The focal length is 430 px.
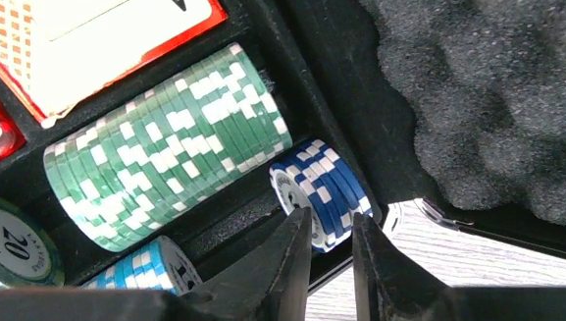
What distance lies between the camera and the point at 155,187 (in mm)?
131

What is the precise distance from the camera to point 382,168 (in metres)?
0.157

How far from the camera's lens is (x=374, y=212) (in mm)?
156

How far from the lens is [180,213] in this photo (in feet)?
0.467

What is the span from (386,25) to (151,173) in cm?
8.5

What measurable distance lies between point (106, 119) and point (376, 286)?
9.7cm

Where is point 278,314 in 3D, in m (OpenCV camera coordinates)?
(-0.001, 0.029, 0.080)

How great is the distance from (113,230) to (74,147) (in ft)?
0.087

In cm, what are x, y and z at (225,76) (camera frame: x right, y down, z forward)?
(-1.7, -2.5, 13.2)

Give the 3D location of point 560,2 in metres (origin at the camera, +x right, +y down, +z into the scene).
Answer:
(0.062, -0.036, 0.088)

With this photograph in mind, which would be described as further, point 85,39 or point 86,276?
point 86,276

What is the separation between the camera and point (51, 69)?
0.134 meters

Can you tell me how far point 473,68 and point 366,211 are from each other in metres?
0.062

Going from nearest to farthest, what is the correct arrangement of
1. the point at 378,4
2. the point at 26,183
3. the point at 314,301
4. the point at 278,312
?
1. the point at 278,312
2. the point at 378,4
3. the point at 26,183
4. the point at 314,301

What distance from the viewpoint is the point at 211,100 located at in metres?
0.130

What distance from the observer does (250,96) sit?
13.1cm

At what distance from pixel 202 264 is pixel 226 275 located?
8.8cm

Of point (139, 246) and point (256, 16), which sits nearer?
point (256, 16)

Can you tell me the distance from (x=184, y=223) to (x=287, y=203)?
40 mm

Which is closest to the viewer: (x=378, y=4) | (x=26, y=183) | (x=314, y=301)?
(x=378, y=4)

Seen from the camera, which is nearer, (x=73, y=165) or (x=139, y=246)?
(x=73, y=165)

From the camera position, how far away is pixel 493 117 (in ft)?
0.411

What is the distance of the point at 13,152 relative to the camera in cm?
14.2
